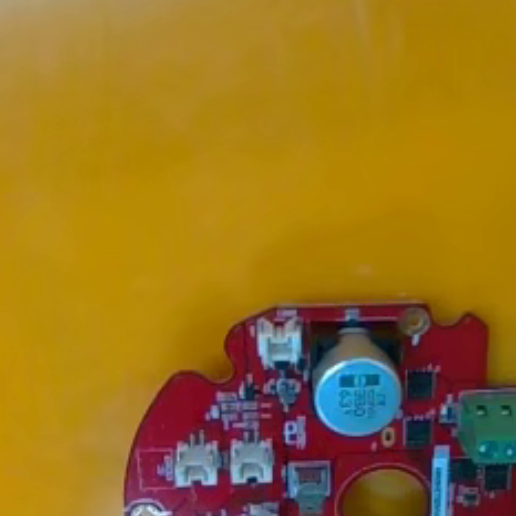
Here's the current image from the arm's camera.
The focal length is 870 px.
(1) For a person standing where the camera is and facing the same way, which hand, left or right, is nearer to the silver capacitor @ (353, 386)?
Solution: right
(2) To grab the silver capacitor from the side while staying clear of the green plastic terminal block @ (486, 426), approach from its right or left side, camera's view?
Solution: left
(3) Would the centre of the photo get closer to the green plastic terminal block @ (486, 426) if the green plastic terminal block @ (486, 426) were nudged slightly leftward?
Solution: yes
